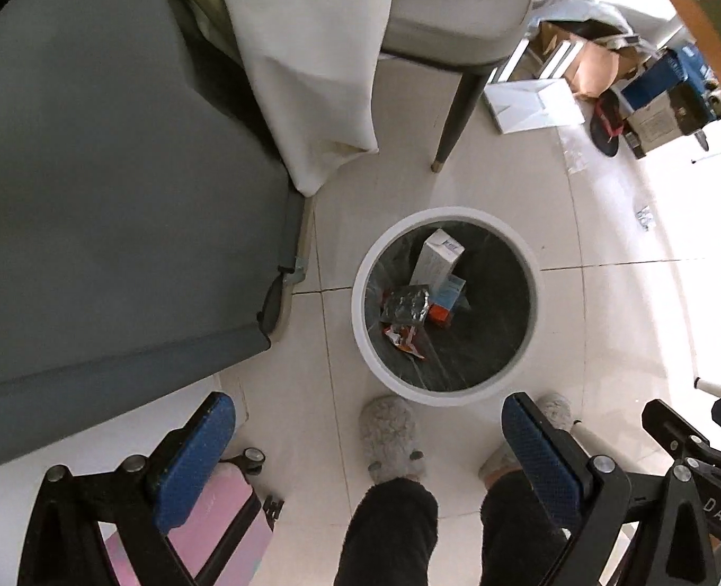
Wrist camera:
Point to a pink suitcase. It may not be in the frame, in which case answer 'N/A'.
227,529

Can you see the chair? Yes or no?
yes

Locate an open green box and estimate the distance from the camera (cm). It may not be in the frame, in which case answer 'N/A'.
N/A

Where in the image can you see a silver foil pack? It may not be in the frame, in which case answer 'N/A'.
407,303

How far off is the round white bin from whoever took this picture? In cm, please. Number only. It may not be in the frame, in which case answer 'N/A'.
39.0

